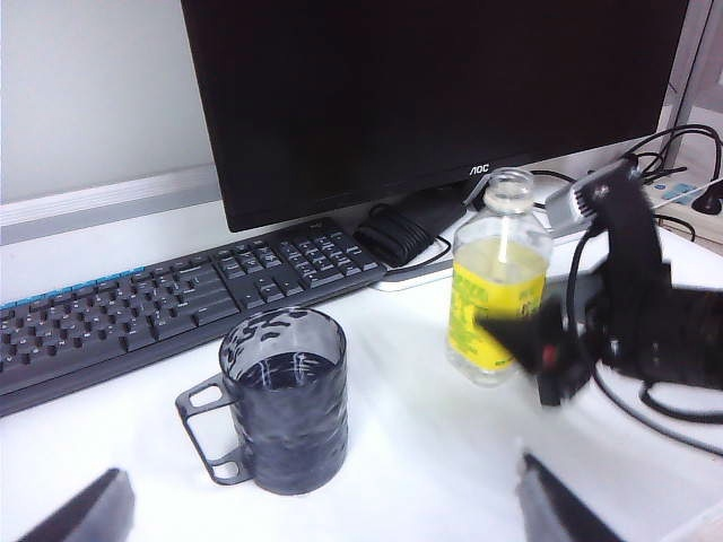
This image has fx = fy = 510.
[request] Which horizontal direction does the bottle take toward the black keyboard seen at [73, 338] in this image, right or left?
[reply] left
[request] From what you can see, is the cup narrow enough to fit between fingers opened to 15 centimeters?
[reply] yes
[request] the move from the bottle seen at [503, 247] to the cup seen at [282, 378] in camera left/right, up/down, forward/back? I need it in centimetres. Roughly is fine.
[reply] left: 16 centimeters / down: 9 centimeters / forward: 1 centimeter
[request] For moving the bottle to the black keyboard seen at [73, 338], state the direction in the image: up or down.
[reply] down
